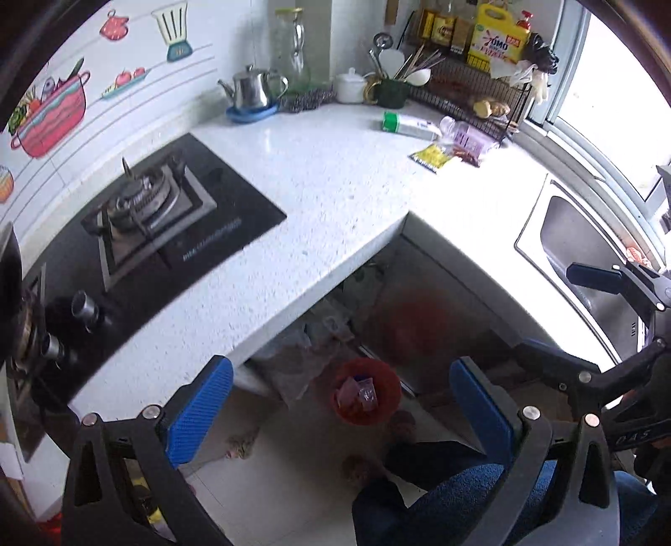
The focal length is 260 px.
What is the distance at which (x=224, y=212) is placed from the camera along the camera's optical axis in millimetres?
311

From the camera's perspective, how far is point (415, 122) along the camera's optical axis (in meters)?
0.44

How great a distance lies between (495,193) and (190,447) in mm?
505

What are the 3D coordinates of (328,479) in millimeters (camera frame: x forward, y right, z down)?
(764, -40, 739)

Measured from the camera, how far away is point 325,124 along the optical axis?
454mm

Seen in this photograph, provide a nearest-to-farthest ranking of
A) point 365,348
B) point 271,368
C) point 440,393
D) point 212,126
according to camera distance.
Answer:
point 212,126 < point 440,393 < point 271,368 < point 365,348

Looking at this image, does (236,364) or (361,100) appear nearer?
(236,364)

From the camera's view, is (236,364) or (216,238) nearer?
(236,364)

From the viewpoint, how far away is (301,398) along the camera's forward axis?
91.8 cm

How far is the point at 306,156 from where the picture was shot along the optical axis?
388 mm

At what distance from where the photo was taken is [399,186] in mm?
360

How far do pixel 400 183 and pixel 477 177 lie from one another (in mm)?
169

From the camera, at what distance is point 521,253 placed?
0.31 meters

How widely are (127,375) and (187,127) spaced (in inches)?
21.89

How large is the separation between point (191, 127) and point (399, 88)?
509 millimetres

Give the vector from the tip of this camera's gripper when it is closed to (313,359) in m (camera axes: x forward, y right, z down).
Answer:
(0.731, -0.089, 0.227)

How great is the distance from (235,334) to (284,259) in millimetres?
101

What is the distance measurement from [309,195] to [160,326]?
0.26 m

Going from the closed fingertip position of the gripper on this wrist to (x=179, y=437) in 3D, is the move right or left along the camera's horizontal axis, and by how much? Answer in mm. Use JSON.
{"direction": "left", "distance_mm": 51}

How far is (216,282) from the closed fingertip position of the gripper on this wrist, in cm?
19.6

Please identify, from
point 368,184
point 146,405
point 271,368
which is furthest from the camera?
point 271,368

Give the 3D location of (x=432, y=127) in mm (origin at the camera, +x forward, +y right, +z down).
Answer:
(441, 196, -328)

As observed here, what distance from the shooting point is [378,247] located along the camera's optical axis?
1.115 feet

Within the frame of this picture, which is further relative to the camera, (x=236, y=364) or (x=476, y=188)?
(x=476, y=188)

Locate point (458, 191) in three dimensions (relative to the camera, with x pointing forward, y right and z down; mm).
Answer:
(367, 195, -150)

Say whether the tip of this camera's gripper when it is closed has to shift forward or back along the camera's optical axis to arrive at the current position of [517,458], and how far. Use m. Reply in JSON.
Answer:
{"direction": "back", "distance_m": 0.085}

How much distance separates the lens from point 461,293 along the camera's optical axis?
13.73 inches
